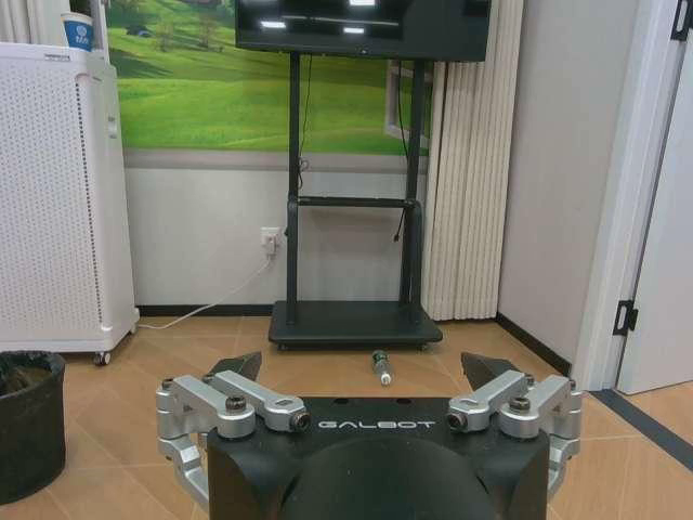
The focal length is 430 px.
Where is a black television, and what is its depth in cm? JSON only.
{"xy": [397, 29], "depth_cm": 159.0}
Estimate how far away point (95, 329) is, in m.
1.478
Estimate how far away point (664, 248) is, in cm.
134.7
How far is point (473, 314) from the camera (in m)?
2.021
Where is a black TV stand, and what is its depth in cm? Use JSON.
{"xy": [301, 324], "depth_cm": 174.5}
